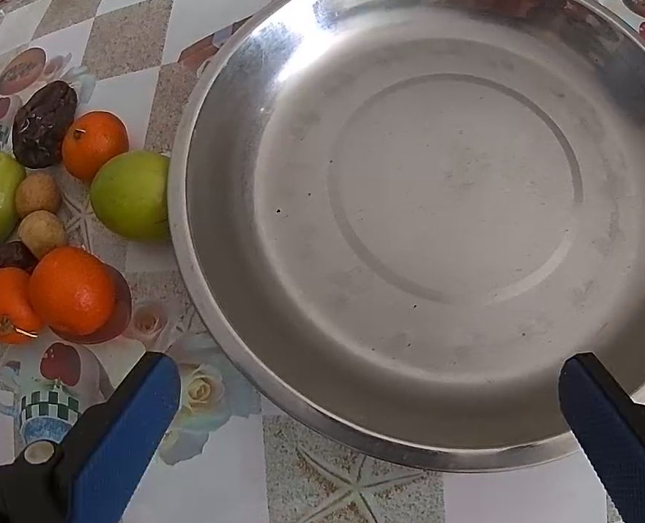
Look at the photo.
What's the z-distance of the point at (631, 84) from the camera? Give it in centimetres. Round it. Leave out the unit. 17
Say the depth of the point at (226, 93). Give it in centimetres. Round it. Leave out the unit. 19
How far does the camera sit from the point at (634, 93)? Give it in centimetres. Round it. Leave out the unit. 17
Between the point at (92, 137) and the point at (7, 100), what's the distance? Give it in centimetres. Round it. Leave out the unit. 15
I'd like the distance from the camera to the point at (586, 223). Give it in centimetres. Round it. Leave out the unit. 18
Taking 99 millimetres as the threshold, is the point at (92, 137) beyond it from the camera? Yep.
